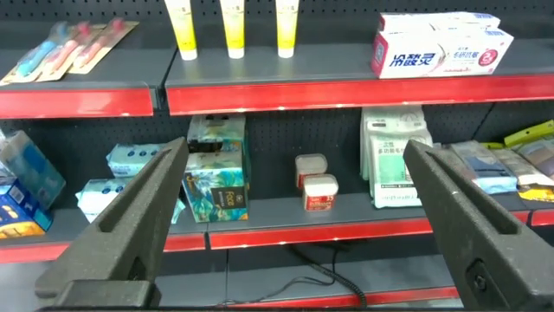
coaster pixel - not in this picture
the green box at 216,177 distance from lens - 24 inches
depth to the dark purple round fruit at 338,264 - not in view
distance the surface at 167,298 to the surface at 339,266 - 24 inches
